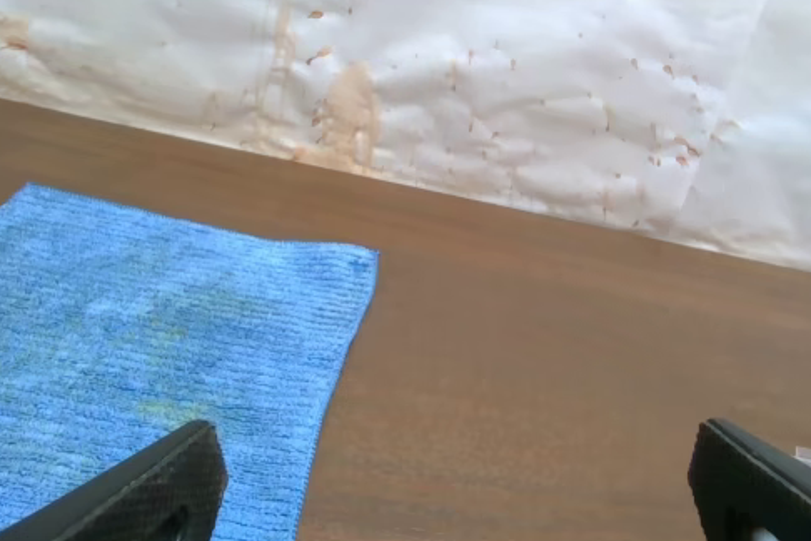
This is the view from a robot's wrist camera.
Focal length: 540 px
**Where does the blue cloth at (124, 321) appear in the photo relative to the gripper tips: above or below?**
Above.

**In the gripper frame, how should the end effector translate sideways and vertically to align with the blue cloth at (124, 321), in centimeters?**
21.6 cm to the left / 11.6 cm down.

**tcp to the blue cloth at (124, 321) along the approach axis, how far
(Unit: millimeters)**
201 mm.

